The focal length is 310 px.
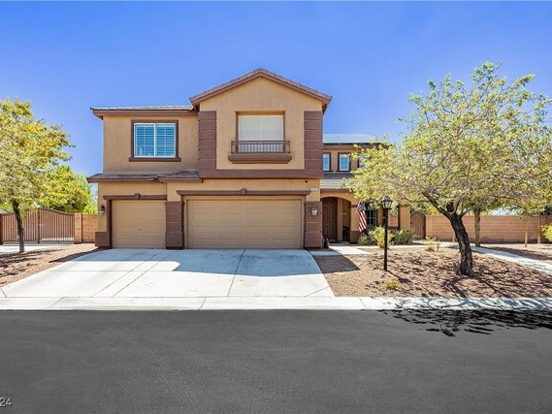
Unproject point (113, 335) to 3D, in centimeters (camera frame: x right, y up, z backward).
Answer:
(-277, -219, -517)

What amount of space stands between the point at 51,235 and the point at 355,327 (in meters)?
19.3

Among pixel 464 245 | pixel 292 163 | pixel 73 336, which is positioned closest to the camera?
pixel 73 336

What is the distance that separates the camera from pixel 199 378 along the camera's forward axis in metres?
3.89

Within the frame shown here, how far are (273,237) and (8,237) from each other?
16.2 metres

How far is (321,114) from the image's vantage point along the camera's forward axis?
1421 centimetres

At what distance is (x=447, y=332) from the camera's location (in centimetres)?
554

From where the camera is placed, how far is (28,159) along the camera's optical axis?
11.6 m

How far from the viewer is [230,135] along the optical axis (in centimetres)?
1408

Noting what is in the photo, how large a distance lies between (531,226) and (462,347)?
61.5ft

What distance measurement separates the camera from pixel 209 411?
327cm

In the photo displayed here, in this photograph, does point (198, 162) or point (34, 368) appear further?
point (198, 162)

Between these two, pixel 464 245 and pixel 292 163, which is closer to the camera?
pixel 464 245

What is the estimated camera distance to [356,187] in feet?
36.7

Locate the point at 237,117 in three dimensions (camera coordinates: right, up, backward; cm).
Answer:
(-181, 413, -1426)

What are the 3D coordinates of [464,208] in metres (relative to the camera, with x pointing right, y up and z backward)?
(6.11, -0.06, -10.23)

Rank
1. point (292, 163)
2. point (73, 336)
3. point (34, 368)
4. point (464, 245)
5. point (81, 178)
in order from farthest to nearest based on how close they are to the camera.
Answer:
point (81, 178) > point (292, 163) > point (464, 245) > point (73, 336) > point (34, 368)

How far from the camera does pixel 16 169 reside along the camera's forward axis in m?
10.6

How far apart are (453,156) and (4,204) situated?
52.1ft

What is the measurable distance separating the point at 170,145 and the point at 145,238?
15.3ft

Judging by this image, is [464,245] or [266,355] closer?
[266,355]

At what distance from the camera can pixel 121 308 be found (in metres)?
6.75

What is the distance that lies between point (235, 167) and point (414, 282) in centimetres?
868
